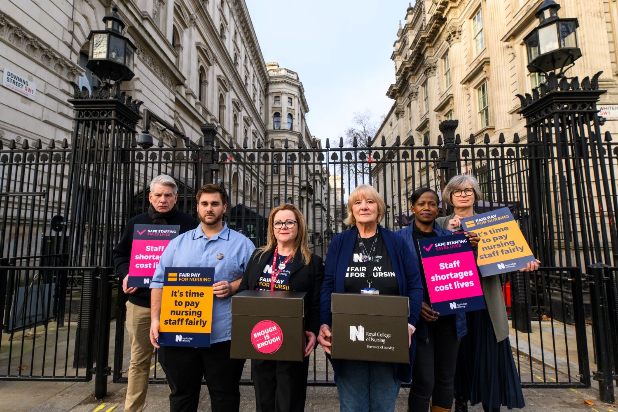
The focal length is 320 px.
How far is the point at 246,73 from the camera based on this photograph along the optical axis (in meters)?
39.7

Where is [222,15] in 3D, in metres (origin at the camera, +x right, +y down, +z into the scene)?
(-7.86, -17.30, 29.22)

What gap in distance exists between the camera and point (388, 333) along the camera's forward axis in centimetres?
214

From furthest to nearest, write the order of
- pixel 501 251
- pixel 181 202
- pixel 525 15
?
1. pixel 525 15
2. pixel 181 202
3. pixel 501 251

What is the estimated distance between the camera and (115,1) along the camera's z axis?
1284 cm

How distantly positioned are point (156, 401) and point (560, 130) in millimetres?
6476

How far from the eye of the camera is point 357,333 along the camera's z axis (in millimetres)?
2170

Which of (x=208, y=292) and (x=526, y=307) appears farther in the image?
(x=526, y=307)

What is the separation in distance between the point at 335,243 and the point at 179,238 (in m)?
1.34

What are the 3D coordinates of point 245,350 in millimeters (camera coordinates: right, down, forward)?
(-441, 1001, 2236)

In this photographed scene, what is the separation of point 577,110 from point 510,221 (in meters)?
2.65

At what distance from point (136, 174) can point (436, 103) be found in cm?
2157

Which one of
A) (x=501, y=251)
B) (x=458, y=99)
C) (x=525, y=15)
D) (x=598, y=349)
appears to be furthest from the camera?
(x=458, y=99)

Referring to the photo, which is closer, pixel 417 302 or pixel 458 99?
pixel 417 302

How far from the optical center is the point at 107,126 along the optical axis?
462 centimetres

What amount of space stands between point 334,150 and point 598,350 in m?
4.10

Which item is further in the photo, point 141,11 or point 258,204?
point 141,11

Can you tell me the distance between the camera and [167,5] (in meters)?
18.3

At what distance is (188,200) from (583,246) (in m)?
9.54

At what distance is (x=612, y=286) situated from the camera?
384cm

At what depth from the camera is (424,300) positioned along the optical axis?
2.73 m

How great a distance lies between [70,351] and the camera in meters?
5.34

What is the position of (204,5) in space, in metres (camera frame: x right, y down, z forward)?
(-7.76, -14.92, 24.06)
